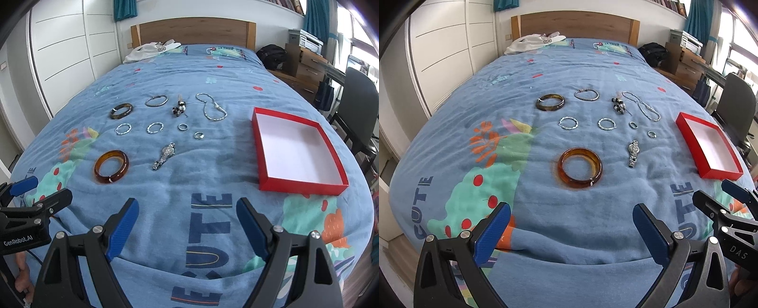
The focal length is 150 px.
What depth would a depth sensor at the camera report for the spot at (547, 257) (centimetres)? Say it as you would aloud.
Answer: Fifteen centimetres
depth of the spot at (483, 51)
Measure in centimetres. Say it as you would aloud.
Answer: One hundred eight centimetres
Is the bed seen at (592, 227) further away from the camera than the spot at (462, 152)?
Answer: No
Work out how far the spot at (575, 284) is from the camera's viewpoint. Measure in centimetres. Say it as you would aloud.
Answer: Thirteen centimetres
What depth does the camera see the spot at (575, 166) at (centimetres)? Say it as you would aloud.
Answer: Twenty-five centimetres
